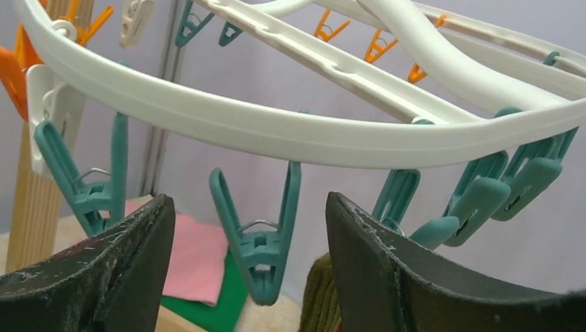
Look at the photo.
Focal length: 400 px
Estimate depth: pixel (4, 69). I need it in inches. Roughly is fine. About 8 in.
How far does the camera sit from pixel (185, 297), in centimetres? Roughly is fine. About 58 cm.
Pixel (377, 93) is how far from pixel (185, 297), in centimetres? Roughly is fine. About 49 cm.
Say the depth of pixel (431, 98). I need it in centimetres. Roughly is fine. About 17 cm.
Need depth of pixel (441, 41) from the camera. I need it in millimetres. About 241 mm.
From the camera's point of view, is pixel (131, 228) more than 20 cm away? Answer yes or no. No.
